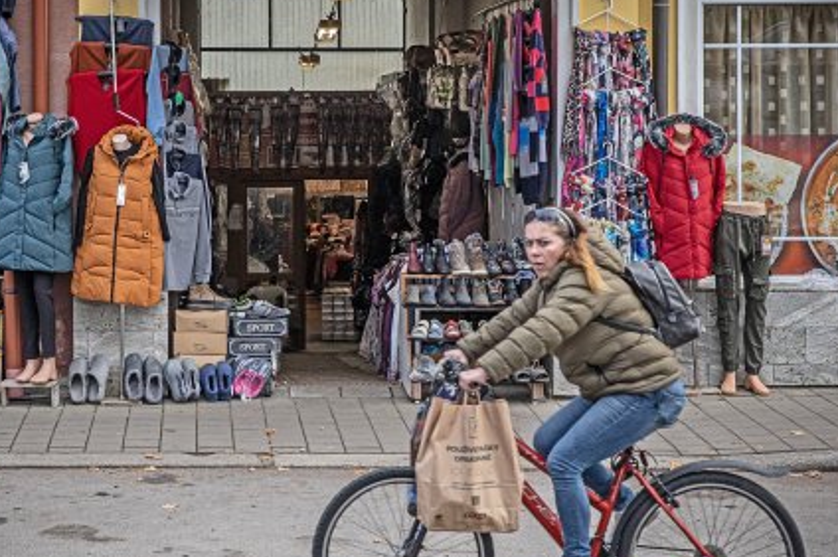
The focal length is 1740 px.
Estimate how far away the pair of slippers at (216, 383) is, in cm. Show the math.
Endpoints: (221, 360), (220, 400)
Actual size: about 28.9 cm
Size in pixels = sqrt((221 - 220)^2 + (400 - 360)^2) = 40 px
Depth = focal length * actual size / size in pixels = 1740 * 28.9 / 40 = 1257.2 cm
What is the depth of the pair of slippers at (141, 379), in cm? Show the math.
Endpoints: (146, 355), (146, 403)
Actual size: about 34.4 cm
Size in pixels = 403 - 355 = 48 px
Depth = focal length * actual size / size in pixels = 1740 * 34.4 / 48 = 1247.0 cm
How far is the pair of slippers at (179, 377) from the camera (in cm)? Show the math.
Endpoints: (181, 358), (181, 401)
Actual size: about 31.5 cm
Size in pixels = 401 - 358 = 43 px
Depth = focal length * actual size / size in pixels = 1740 * 31.5 / 43 = 1274.7 cm
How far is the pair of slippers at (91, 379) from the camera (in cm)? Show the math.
Endpoints: (97, 354), (97, 403)
Actual size: about 35.1 cm
Size in pixels = 403 - 354 = 49 px
Depth = focal length * actual size / size in pixels = 1740 * 35.1 / 49 = 1246.4 cm
